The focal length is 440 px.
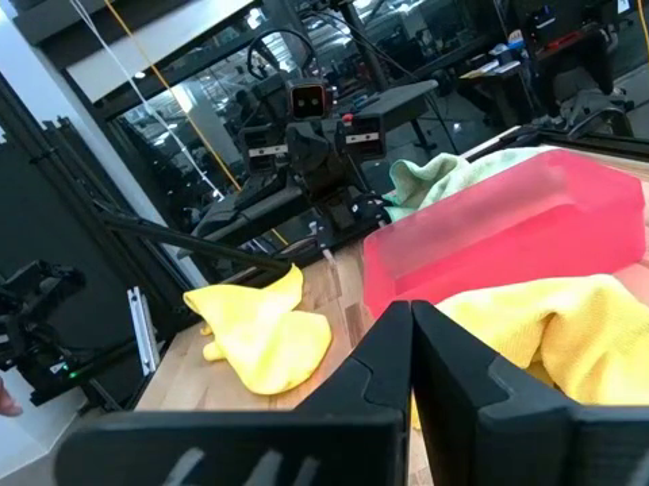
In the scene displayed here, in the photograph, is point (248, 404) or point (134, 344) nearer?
point (248, 404)

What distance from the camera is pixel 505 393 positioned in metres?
0.060

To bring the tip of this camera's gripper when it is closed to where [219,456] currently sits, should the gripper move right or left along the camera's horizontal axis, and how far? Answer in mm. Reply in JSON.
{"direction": "left", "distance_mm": 31}

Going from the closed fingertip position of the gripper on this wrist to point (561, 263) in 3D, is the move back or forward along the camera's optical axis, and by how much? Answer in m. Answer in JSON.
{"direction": "forward", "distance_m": 0.251}

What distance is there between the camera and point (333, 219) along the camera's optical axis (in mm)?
767

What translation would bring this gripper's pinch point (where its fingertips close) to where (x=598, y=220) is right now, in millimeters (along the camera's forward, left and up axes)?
(233, -204, 38)

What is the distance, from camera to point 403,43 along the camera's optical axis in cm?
321.0

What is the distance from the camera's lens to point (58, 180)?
28.13 inches

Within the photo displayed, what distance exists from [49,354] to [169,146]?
2.869 meters

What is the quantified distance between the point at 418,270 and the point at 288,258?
303 mm

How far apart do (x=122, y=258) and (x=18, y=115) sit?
25.1 cm

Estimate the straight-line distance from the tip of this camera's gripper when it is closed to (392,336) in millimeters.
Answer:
27

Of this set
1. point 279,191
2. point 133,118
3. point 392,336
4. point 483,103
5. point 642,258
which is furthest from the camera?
point 133,118

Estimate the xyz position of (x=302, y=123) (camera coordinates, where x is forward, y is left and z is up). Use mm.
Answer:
(586, 28, 158)

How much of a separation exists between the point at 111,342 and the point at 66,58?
3.035 m

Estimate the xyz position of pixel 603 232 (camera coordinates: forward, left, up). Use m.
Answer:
(0.344, -0.235, 0.009)

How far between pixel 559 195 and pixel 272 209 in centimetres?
76.0

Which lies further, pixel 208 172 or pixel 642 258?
pixel 208 172

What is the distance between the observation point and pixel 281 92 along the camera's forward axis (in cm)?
60.8

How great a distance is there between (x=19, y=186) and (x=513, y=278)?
2.382m

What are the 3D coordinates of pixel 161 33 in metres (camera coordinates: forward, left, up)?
(3.177, 1.121, 1.462)

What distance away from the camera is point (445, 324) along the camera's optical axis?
0.088 metres

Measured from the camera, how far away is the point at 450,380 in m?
0.068

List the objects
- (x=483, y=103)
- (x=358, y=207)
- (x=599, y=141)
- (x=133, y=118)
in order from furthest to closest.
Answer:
1. (x=133, y=118)
2. (x=483, y=103)
3. (x=358, y=207)
4. (x=599, y=141)

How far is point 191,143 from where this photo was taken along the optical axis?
347.5cm

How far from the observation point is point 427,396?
8.4 cm

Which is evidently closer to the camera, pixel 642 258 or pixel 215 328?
pixel 642 258
